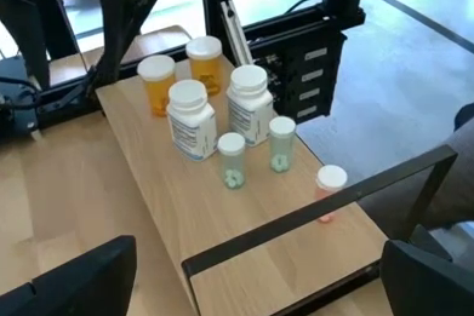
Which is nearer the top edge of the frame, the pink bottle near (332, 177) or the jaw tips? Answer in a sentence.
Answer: The pink bottle near (332, 177) is nearer the top of the frame than the jaw tips.
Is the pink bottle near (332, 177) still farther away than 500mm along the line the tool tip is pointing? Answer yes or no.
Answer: No
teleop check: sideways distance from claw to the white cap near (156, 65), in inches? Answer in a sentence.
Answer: The lateral shift required before the jaws line up with the white cap near (156, 65) is 3.6in left.
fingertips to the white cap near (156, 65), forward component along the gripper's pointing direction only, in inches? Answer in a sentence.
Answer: The along-axis distance from the fingertips to the white cap near (156, 65) works out to 15.5in.
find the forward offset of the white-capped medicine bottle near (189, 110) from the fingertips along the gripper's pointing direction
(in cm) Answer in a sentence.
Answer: The gripper's remaining advance to be level with the white-capped medicine bottle near (189, 110) is 31.2cm.
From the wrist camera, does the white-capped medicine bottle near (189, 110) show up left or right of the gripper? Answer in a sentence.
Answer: In this image, the white-capped medicine bottle near (189, 110) sits on the gripper's left.
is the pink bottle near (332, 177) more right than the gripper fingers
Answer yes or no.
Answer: Yes
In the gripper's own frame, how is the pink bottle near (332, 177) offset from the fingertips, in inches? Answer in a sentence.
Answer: The fingertips will meet the pink bottle near (332, 177) after a gripper-frame move of 3.4in right, 2.1in down and 9.4in forward.
